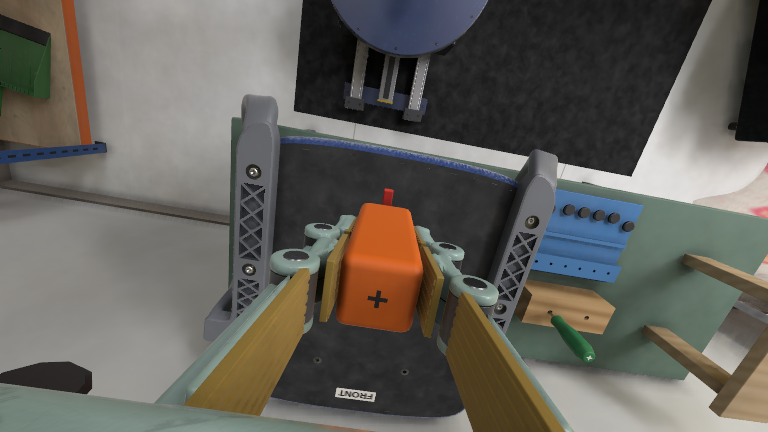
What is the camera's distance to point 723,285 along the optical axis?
0.683 meters

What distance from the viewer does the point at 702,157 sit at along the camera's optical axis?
120.6cm

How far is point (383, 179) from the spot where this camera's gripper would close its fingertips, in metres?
0.200

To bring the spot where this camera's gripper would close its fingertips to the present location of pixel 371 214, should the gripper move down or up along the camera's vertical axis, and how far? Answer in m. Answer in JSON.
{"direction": "up", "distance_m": 0.026}

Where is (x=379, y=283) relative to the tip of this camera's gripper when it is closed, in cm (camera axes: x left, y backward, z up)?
(0.1, 5.8, -0.9)

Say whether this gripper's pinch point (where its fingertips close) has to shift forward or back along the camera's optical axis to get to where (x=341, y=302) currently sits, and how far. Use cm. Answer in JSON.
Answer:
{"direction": "back", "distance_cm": 5.4}

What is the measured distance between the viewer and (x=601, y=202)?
60.1 centimetres

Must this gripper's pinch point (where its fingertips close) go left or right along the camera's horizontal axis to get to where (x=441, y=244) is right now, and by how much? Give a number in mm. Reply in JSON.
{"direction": "right", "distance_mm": 37}

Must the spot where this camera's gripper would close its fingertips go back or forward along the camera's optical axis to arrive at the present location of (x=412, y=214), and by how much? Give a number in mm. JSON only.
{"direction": "forward", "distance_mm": 201}

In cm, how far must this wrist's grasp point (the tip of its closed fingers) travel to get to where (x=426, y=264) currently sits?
5.3

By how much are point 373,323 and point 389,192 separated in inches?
4.78

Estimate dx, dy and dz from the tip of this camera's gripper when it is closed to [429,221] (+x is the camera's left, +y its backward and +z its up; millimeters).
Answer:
(-66, -205, 17)

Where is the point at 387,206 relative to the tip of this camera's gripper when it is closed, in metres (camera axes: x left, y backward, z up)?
(-0.004, -0.033, 0.032)

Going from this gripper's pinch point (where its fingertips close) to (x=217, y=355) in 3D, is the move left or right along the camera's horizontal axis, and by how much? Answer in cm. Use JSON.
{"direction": "left", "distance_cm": 3.6}

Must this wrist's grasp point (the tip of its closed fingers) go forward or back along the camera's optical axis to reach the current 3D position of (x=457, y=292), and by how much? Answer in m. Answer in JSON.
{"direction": "back", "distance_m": 0.077}

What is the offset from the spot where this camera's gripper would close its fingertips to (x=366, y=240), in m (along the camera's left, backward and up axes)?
(0.008, 0.041, 0.011)

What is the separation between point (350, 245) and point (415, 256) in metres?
0.035

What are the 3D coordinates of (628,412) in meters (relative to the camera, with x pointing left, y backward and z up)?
(-0.564, -0.656, -0.453)

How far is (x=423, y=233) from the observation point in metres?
0.198

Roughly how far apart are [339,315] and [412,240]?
2.32 inches
